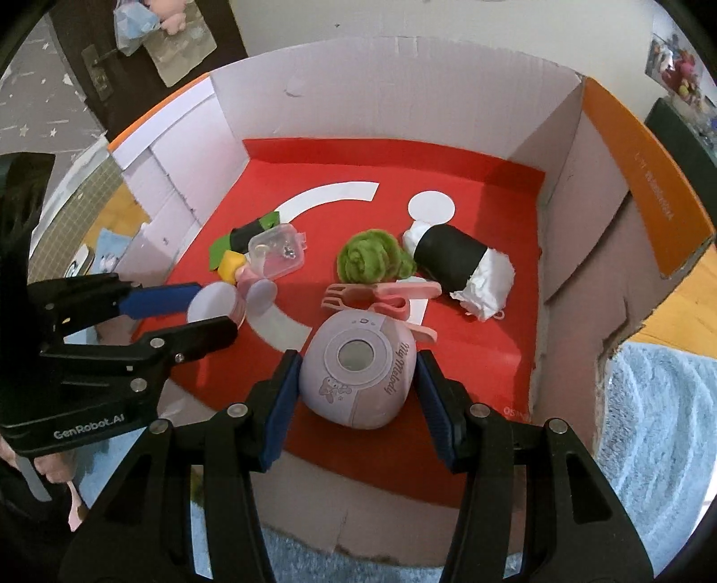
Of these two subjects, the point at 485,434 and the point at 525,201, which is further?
the point at 525,201

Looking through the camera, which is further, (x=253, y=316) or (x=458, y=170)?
(x=458, y=170)

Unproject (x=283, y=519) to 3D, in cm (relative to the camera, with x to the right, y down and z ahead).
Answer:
(-3.1, 10.2, 8.6)

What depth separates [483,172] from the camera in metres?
0.17

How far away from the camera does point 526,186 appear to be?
6.26 inches

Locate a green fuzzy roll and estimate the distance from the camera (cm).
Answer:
(374, 256), 13.8 cm

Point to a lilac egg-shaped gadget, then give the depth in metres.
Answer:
[356,377], 0.098 metres

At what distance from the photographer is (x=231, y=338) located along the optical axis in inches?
5.29

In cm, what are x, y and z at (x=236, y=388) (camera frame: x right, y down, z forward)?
(-6.4, 5.5, 13.3)

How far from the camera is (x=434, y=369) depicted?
0.10m

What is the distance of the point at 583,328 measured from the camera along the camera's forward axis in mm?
89

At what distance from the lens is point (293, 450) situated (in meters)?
0.11

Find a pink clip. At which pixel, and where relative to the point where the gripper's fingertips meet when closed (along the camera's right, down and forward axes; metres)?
(381, 296), offset (0.011, -0.032, 0.006)

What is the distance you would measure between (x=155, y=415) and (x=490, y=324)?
0.507ft

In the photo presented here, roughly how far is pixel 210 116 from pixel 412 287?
0.21 meters

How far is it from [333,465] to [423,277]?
106 millimetres

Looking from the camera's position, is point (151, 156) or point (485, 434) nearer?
point (485, 434)

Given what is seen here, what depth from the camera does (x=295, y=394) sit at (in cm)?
10.2

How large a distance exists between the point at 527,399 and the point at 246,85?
279 mm

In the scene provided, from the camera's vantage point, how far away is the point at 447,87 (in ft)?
0.42
